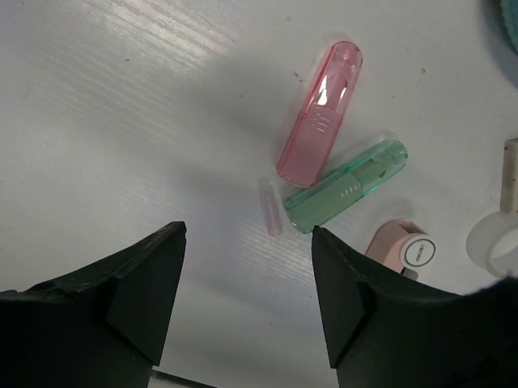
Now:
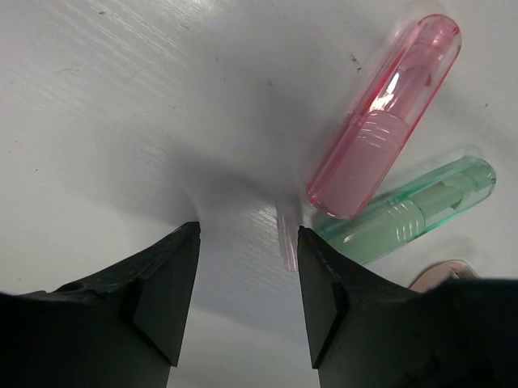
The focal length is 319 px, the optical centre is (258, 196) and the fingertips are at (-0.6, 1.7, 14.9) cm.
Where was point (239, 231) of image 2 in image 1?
[228, 210]
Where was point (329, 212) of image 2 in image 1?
[294, 183]
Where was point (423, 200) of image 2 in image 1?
[360, 173]
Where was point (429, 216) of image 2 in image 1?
[364, 184]
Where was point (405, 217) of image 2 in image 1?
[348, 185]
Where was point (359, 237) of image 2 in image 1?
[318, 202]
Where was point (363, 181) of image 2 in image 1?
[316, 156]
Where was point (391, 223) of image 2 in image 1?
[339, 190]
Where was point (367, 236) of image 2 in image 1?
[324, 201]
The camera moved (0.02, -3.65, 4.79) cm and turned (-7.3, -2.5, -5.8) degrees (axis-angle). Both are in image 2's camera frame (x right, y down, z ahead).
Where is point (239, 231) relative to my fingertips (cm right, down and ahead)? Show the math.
Match in image 1: (228, 210)
Lens distortion: small
Corrected for the turn = (228, 210) rotated by (7.3, 2.5, 5.8) degrees = (243, 167)
Parallax in y = 167 - 231 = -64 px
Pixels from centre = 167 - 196 = -29 px
Depth = (focal length * move down - pixels from centre * move ahead) / parallax = (319 * (-3.65) - (-29) * 4.79) / (-64) = (-1164.35 - (-138.91)) / (-64) = -1025.44 / (-64) = 16.0 cm
Right of the camera = (x - centre x) * depth / focal length = (239 - 258) * 16.0 / 319 = -1.0 cm
Down from the camera = (y - centre y) * depth / focal length = (231 - 196) * 16.0 / 319 = 1.8 cm
From the fingertips = (right, down, depth) - fingertips = (-1.0, 1.8, 16.0) - (-0.6, 1.7, 14.9) = (-0.4, 0.1, 1.1) cm
Between the fingers? maybe
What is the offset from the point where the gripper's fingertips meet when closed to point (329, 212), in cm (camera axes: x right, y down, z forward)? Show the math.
Match in image 1: (294, 183)
Lens distortion: small
Corrected for the turn = (294, 183) rotated by (7.3, 2.5, 5.8) degrees = (312, 146)
Parallax in y = 146 - 212 = -66 px
Pixels from centre = 146 - 196 = -50 px
Depth = (focal length * move down - pixels from centre * move ahead) / parallax = (319 * (-3.65) - (-50) * 4.79) / (-66) = (-1164.35 - (-239.5)) / (-66) = -924.85 / (-66) = 14.0 cm
Right of the camera = (x - centre x) * depth / focal length = (329 - 258) * 14.0 / 319 = 3.1 cm
Down from the camera = (y - centre y) * depth / focal length = (212 - 196) * 14.0 / 319 = 0.7 cm
From the fingertips = (right, down, depth) - fingertips = (3.1, 0.7, 14.0) - (-0.6, 1.7, 14.9) = (3.7, -1.0, -0.9) cm
Between the fingers? maybe
